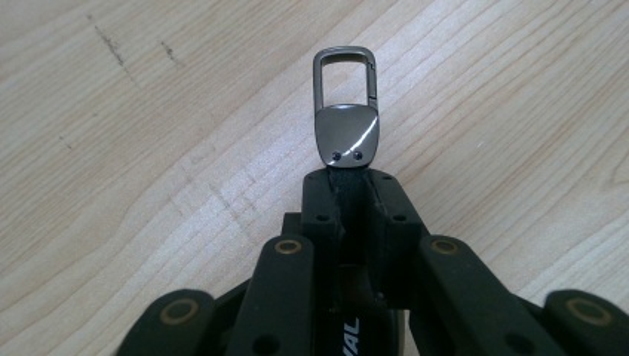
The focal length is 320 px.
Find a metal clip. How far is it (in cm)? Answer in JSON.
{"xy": [346, 122], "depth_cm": 9.9}
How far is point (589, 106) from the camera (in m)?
0.139
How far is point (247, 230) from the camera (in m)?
0.142
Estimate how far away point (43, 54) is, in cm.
14.8
